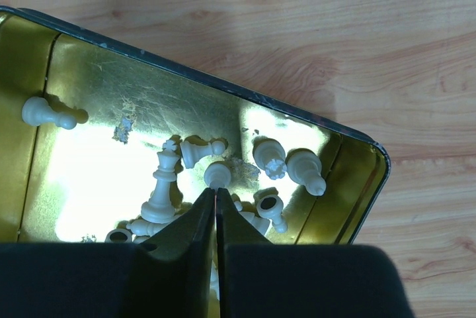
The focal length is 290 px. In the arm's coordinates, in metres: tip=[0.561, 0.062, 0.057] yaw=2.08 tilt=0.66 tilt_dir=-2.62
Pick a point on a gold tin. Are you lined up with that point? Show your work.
Gold tin: pixel (9, 165)
Spot straight below the gripper: (217, 181)
Offset right in the picture ≈ -0.109 m
Offset up in the picture ≈ 0.014 m
Picture right, in the arm's axes = (cos(yaw), sin(yaw)) = (cos(2.08), sin(2.08)) = (-0.487, 0.873)
Picture up, in the arm's axes = (-sin(yaw), cos(yaw)) = (-0.873, -0.487)
Move = offset right * picture right + offset up * picture up = -0.109 * (-0.487, 0.873) + 0.014 * (-0.873, -0.487) = (0.041, -0.102) m
Goal = tip + move = (0.561, 0.062) + (0.041, -0.102) = (0.602, -0.040) m
Distance to move = sqrt(0.041^2 + (-0.102)^2) = 0.110 m
Lined up (within 0.02 m)? 0.110 >= 0.02, so no
